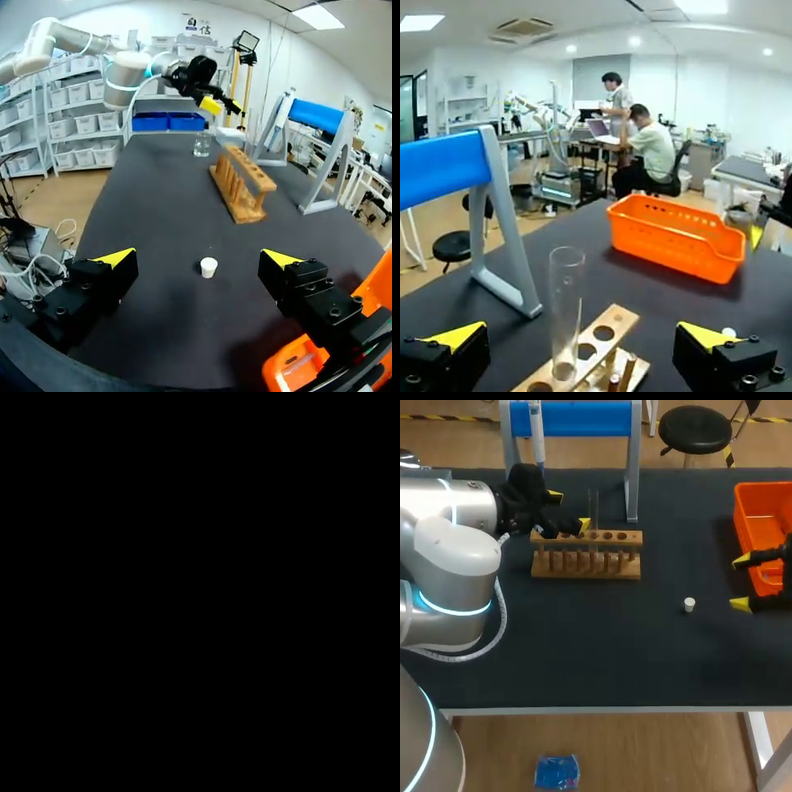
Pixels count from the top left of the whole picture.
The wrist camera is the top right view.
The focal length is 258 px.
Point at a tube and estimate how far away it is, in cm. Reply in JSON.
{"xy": [567, 299], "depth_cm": 14.7}
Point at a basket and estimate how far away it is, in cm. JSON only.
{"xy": [670, 240], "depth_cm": 46.0}
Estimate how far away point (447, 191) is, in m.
0.262
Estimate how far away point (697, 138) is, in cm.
350.5
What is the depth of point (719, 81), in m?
3.726
